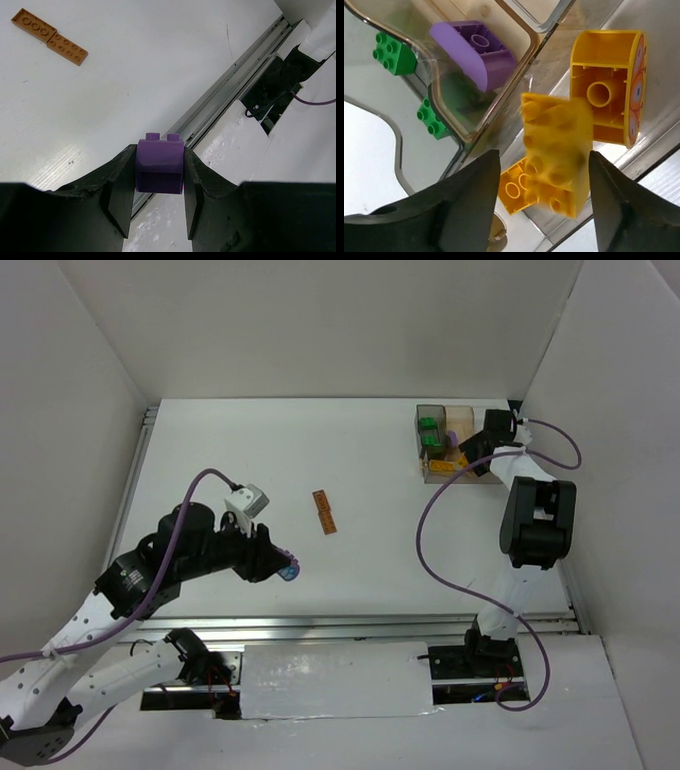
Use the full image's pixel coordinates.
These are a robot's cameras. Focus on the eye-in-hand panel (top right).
how much left or right till im lined up with the blurred yellow brick located at (x=556, y=156)
Measure in centimetres.
Probably 0.6 cm to the right.
